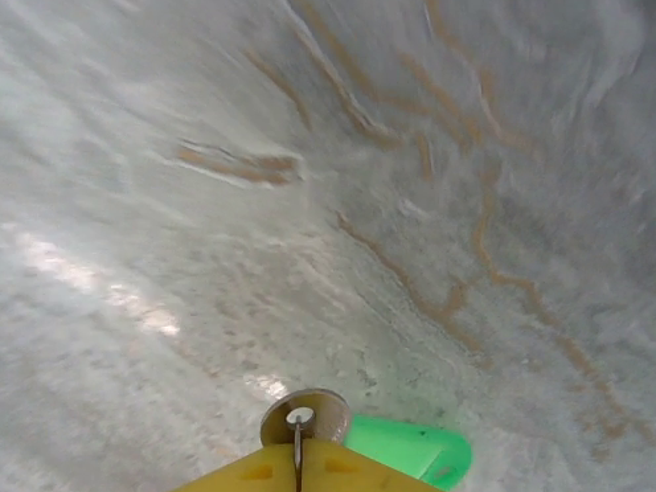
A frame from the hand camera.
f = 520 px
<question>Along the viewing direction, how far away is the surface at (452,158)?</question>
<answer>The camera is 103mm from the surface at (452,158).</answer>
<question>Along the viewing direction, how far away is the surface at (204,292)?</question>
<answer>The camera is 107mm from the surface at (204,292).</answer>
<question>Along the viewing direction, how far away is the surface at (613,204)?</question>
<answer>The camera is 107mm from the surface at (613,204).</answer>
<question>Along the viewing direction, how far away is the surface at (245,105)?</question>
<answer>The camera is 98mm from the surface at (245,105).</answer>
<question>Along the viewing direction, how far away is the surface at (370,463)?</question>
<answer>The camera is 78mm from the surface at (370,463).</answer>
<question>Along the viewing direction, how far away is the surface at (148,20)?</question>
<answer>The camera is 93mm from the surface at (148,20).</answer>
